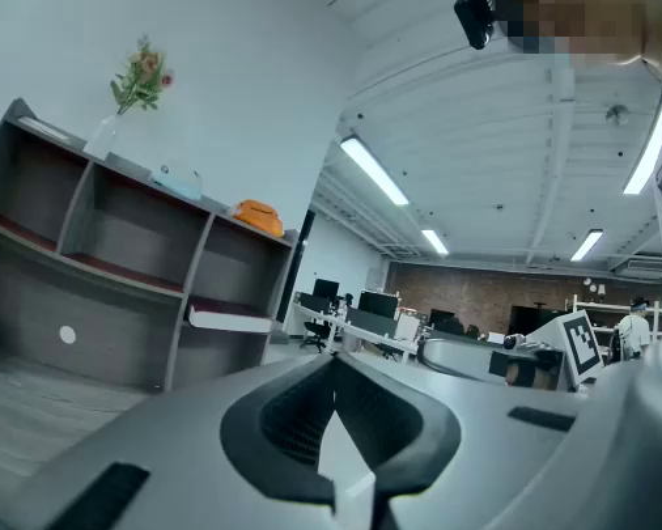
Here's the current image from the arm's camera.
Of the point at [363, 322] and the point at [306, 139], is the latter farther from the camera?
nope
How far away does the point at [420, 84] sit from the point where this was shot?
around 1184 mm
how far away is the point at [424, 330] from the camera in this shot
around 2376 mm
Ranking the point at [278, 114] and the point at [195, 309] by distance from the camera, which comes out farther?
the point at [278, 114]
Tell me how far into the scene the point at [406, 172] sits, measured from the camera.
around 2399 mm
